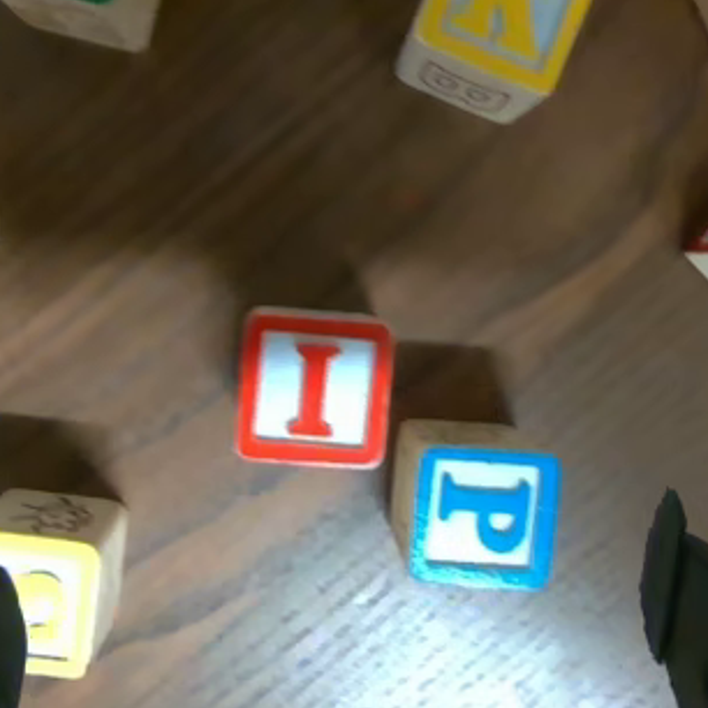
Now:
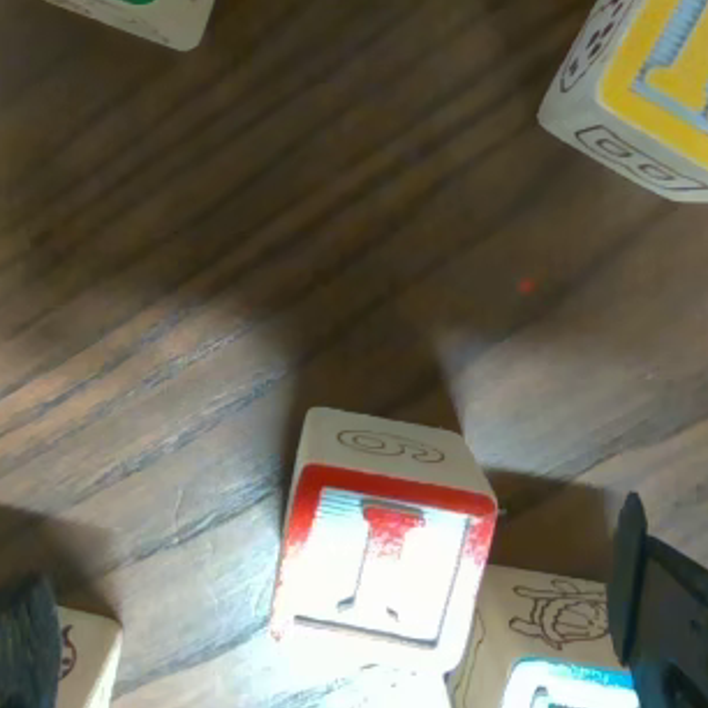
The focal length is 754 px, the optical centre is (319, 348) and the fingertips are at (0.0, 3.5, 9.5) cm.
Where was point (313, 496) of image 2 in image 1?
[258, 343]
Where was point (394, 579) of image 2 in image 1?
[325, 399]
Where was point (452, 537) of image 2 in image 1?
[363, 359]
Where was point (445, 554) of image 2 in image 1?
[360, 373]
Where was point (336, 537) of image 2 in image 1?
[279, 372]
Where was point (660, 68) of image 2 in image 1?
[457, 14]
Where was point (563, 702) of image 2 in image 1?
[464, 482]
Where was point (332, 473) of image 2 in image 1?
[268, 320]
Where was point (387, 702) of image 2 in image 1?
[343, 547]
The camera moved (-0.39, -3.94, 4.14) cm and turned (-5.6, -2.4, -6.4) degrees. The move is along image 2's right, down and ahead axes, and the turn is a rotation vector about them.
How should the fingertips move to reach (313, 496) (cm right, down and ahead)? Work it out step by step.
Same point in image 1: (258, 343)
Lens distortion: small
Without the rotation = (258, 343) rotated by (5.6, 2.4, 6.4) degrees = (294, 264)
Disparity in y = 264 - 496 = -232 px
Pixels from centre = 264 - 348 = -84 px
Depth = (focal length * move down - pixels from centre * move ahead) / disparity = (754 * (-3.94) - (-84) * 4.14) / (-232) = (-2970.76 - (-347.76)) / (-232) = -2623 / (-232) = 11.3 cm
Right of the camera = (x - centre x) * depth / focal length = (313 - 319) * 11.3 / 754 = -0.1 cm
Down from the camera = (y - centre y) * depth / focal length = (496 - 348) * 11.3 / 754 = 2.2 cm
From the fingertips = (right, down, depth) - fingertips = (-0.1, 2.2, 11.3) - (0.0, 3.5, 9.5) = (-0.1, -1.3, 1.8) cm
Is that point where the fingertips would close? no
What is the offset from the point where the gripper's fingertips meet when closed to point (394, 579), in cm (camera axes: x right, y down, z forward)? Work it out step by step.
Same point in image 1: (325, 399)
Lens distortion: small
Without the rotation = (325, 399) rotated by (5.6, 2.4, 6.4) degrees = (355, 327)
Disparity in y = 327 - 579 = -252 px
Pixels from centre = 327 - 348 = -21 px
Depth = (focal length * move down - pixels from centre * move ahead) / disparity = (754 * (-3.94) - (-21) * 4.14) / (-252) = (-2970.76 - (-86.94)) / (-252) = -2883.82 / (-252) = 11.4 cm
Right of the camera = (x - centre x) * depth / focal length = (394 - 319) * 11.4 / 754 = 1.1 cm
Down from the camera = (y - centre y) * depth / focal length = (579 - 348) * 11.4 / 754 = 3.5 cm
From the fingertips = (right, down, depth) - fingertips = (1.1, 3.5, 11.4) - (0.0, 3.5, 9.5) = (1.1, 0.0, 1.9) cm
Is that point where the fingertips would close? no
